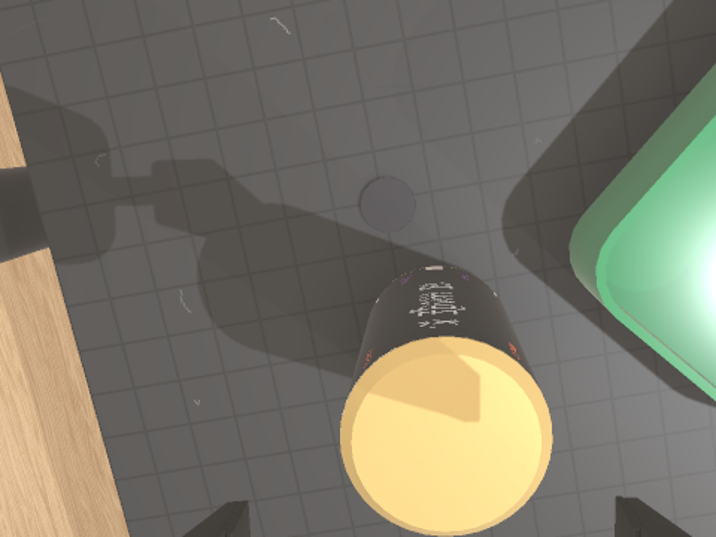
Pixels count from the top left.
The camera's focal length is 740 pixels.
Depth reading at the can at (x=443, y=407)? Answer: 22.2 cm or so.
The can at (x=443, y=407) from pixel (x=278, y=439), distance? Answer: Somewhere around 15.8 cm.
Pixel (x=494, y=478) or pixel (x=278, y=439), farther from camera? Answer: That would be pixel (x=278, y=439).
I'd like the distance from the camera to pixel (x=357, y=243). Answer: Roughly 33.8 cm.
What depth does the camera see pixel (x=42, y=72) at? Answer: 33.6 cm from the camera.
